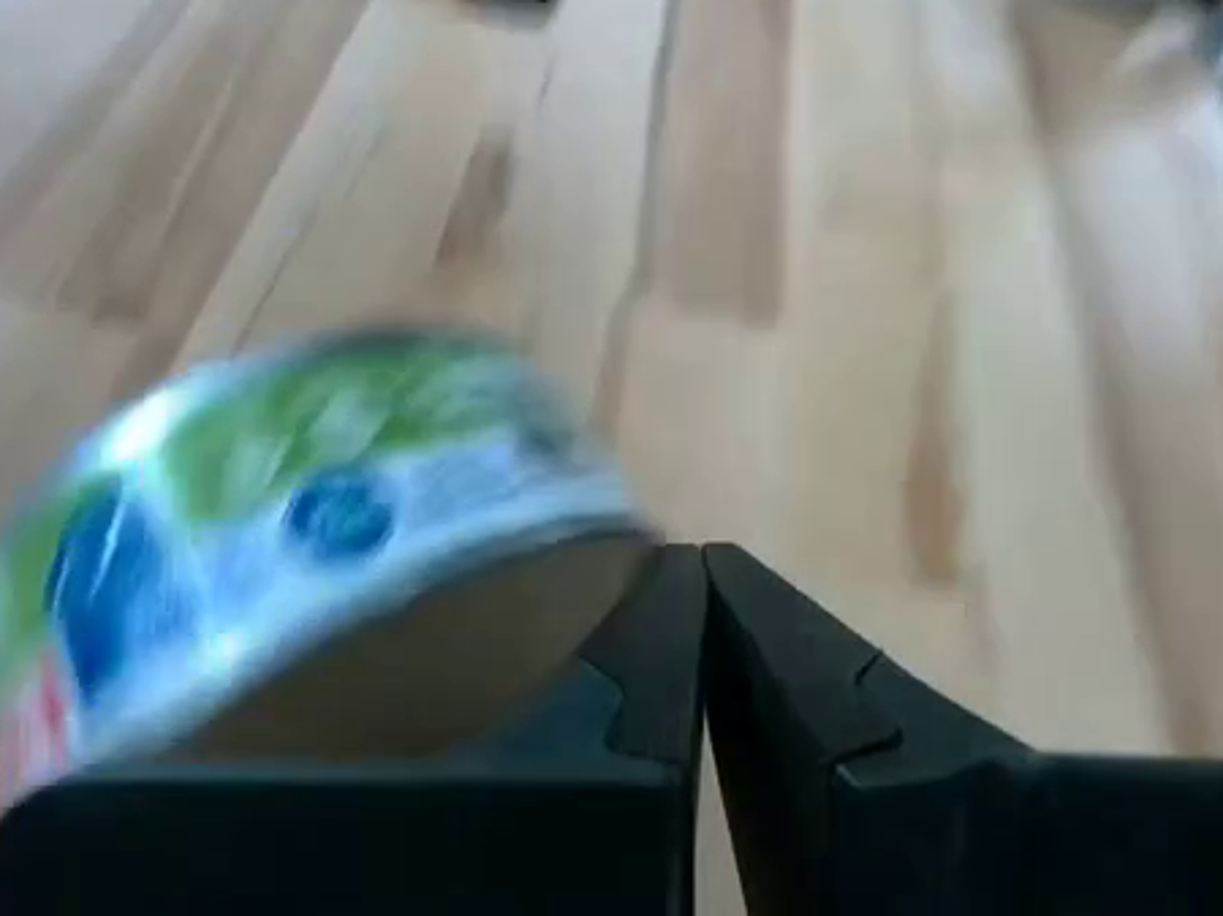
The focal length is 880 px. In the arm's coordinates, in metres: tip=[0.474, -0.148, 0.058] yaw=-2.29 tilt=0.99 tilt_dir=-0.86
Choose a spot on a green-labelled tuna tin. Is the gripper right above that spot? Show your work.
Green-labelled tuna tin: at (324, 553)
Where the gripper would land: (609, 740)
Error right in the image ≈ -0.043 m
Error up in the image ≈ -0.011 m, after correcting for the viewing angle (in raw pixels, the point is above the landing spot)
Image right, in the arm's axes = (cos(yaw), sin(yaw)) = (cos(-2.29), sin(-2.29)) = (-0.659, -0.752)
Image up, in the arm's axes = (-sin(yaw), cos(yaw)) = (0.752, -0.659)
Move = error right * image right + error up * image up = -0.043 * (-0.659, -0.752) + (-0.011) * (0.752, -0.659) = (0.020, 0.040) m
Target = tip + move = (0.474, -0.148) + (0.020, 0.040) = (0.494, -0.108) m
Length of the move = sqrt(0.020^2 + 0.040^2) = 0.045 m
Lined up (within 0.02 m)? 0.045 >= 0.02, so no
